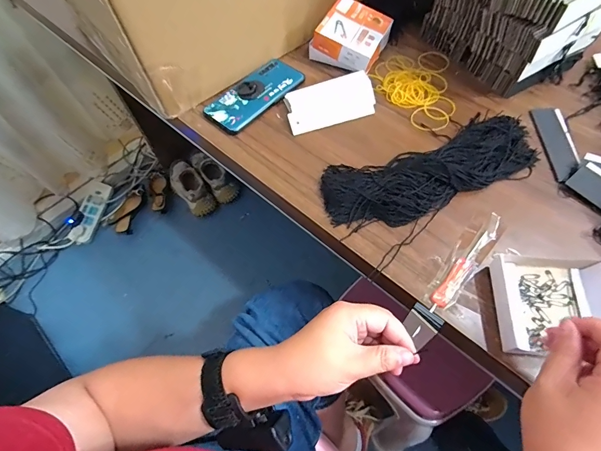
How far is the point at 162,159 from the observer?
4.721 ft

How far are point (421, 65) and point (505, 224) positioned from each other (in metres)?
0.30

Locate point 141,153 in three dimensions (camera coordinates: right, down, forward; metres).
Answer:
(-0.672, -0.306, 1.450)

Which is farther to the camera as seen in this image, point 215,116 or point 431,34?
point 431,34

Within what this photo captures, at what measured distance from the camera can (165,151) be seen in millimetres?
1428

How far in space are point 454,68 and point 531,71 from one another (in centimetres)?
11.5

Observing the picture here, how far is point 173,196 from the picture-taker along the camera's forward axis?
131.5 centimetres

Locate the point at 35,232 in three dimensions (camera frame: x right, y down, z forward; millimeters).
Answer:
(-973, 25, 1264)

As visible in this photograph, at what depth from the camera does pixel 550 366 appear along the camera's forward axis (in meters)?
0.26

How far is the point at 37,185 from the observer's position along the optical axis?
1.18 m

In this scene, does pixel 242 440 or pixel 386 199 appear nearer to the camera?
pixel 242 440

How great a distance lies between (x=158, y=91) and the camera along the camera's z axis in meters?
0.48

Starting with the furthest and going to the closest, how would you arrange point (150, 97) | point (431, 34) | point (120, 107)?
point (120, 107) > point (431, 34) > point (150, 97)

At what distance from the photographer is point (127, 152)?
143.4cm

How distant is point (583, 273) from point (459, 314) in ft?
0.48

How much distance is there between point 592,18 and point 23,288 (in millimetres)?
1596

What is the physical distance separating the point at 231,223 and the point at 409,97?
2.945 ft

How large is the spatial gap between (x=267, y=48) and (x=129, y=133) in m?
0.98

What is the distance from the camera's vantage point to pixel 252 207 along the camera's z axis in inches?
51.52

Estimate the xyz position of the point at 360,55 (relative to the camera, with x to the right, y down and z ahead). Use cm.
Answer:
(9.1, -26.0, 52.7)

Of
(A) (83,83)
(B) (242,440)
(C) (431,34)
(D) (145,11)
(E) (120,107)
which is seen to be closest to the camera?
(B) (242,440)

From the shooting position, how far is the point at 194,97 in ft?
1.72

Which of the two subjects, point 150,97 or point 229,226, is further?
point 229,226
